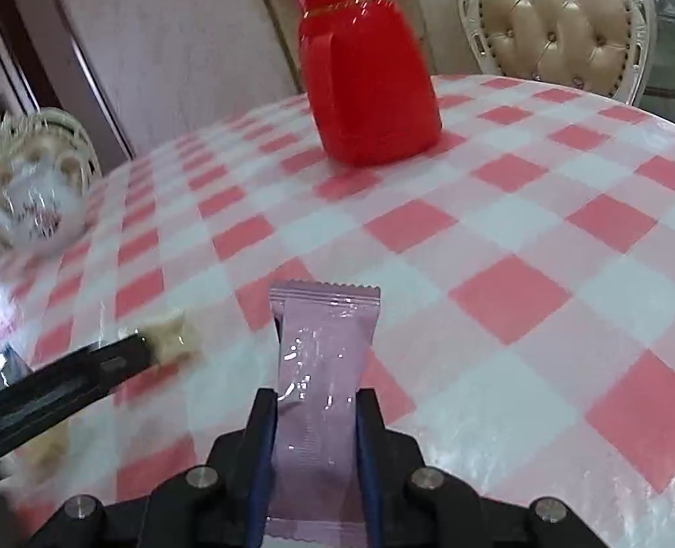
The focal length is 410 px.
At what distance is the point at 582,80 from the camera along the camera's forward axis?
2.392 ft

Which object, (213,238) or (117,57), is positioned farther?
(117,57)

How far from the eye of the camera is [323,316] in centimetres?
12.9

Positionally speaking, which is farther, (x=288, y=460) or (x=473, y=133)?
(x=473, y=133)

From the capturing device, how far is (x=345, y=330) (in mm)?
125

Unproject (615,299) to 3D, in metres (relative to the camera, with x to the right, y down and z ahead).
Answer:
(0.160, 0.012, 0.195)

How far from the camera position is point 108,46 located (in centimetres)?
126.9

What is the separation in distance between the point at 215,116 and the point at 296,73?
1.214 feet

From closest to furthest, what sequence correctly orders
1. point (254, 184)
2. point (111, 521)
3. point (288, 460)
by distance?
point (111, 521) < point (288, 460) < point (254, 184)

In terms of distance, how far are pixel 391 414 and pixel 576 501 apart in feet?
0.320

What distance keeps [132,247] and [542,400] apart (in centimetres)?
44.6

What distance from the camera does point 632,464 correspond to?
12.5 cm

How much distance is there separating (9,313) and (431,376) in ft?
1.828

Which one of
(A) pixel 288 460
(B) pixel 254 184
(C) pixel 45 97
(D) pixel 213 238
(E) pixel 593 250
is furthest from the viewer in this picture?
(C) pixel 45 97

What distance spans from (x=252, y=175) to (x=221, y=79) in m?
0.848

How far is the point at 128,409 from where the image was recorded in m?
0.235

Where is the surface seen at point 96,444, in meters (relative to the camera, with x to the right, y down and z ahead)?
(-0.157, 0.110, 0.216)

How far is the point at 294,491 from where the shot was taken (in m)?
0.097

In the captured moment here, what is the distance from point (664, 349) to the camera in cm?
15.9

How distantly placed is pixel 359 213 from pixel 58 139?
1249mm

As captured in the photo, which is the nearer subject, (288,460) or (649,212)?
(288,460)

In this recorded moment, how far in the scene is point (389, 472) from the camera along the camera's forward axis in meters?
0.082

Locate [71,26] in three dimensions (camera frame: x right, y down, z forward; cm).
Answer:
(-115.9, -114.7, 128.7)
